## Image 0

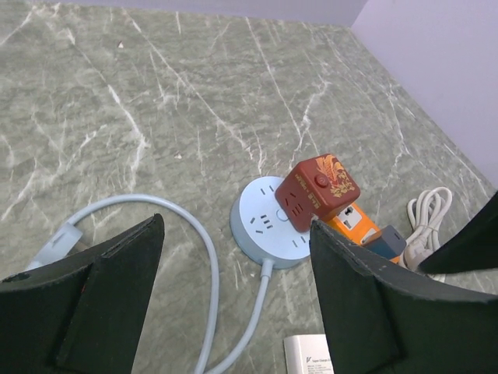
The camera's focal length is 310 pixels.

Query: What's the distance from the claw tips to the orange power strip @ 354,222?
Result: roughly 25.1 cm
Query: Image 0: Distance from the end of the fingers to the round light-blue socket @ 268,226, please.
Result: roughly 16.9 cm
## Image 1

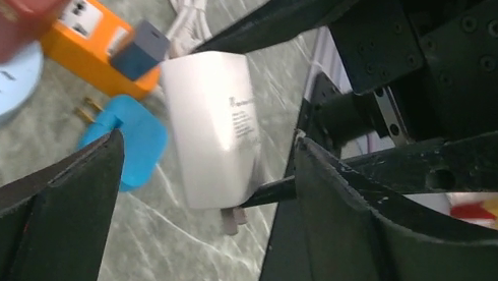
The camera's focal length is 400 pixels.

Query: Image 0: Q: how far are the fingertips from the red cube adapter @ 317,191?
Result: roughly 15.4 cm
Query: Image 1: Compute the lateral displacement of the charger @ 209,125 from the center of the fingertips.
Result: right 0.1 cm
